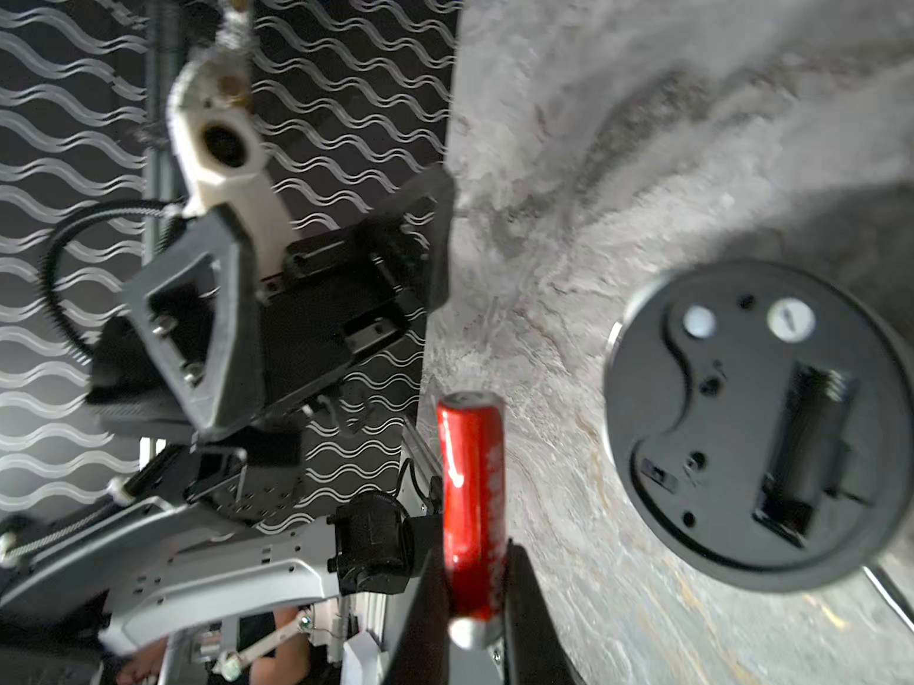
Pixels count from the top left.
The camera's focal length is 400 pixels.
Report the depth value at the small red cylindrical battery seen at (x=470, y=414).
~0.073 m
Edge to edge, how wide is the small red cylindrical battery seen at (x=470, y=414)?
~0.012 m
